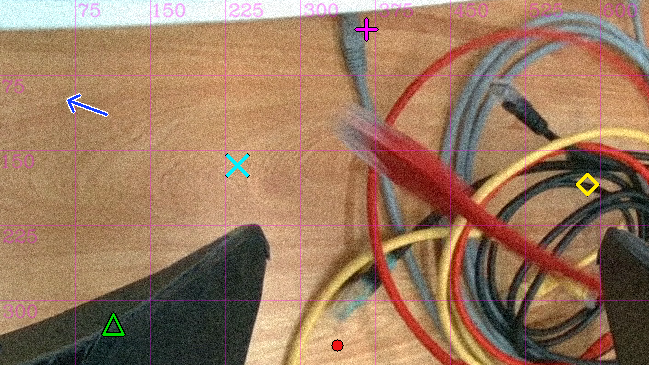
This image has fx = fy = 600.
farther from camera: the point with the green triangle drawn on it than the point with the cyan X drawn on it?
no
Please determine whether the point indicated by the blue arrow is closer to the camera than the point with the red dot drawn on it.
yes
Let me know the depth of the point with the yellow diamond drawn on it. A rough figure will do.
about 421 millimetres
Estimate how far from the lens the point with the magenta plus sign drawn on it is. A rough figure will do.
about 361 millimetres
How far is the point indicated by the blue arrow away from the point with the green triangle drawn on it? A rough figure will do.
about 221 millimetres
